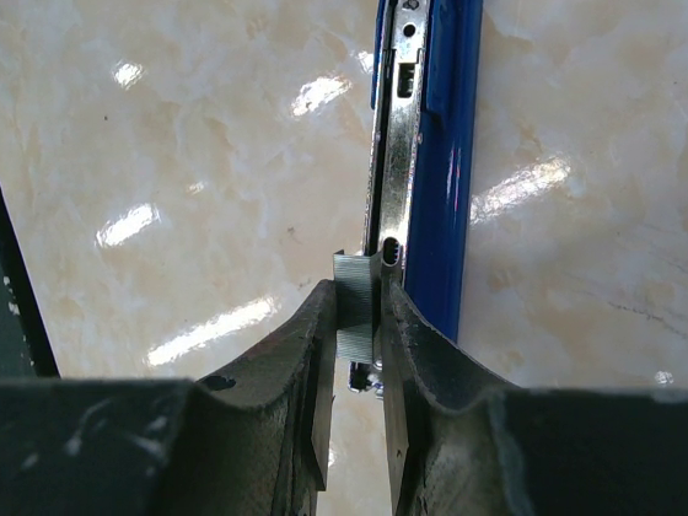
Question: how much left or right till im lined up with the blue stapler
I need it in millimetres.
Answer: 21 mm to the right.

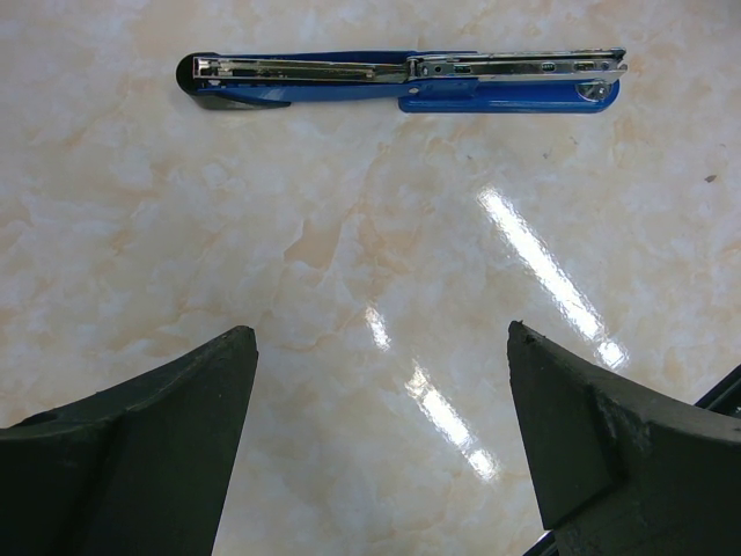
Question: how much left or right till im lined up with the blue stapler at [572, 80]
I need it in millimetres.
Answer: 125 mm to the right.

